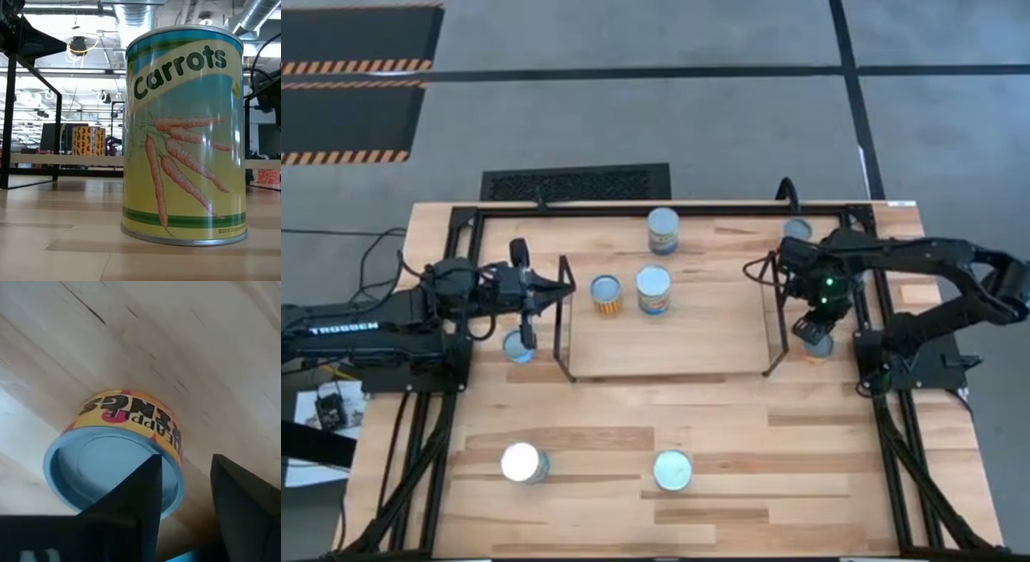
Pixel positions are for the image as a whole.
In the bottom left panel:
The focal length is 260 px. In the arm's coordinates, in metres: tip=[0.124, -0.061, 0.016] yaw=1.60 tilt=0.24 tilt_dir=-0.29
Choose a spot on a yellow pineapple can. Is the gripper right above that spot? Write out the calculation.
Yellow pineapple can: at (114, 456)
Spot straight below the gripper: (187, 464)
Gap right in the image ≈ -0.034 m
Gap up in the image ≈ -0.004 m
Image right, in the arm's axes = (cos(yaw), sin(yaw)) = (cos(1.60), sin(1.60)) = (-0.029, 1.000)
Image up, in the arm's axes = (-sin(yaw), cos(yaw)) = (-1.000, -0.029)
Move = gap right * image right + gap up * image up = -0.034 * (-0.029, 1.000) + (-0.004) * (-1.000, -0.029) = (0.005, -0.034) m
New position = tip + move = (0.124, -0.061) + (0.005, -0.034) = (0.129, -0.095) m
Length of the move = sqrt(0.005^2 + (-0.034)^2) = 0.034 m
Lined up (within 0.02 m)? 0.034 >= 0.02, so no
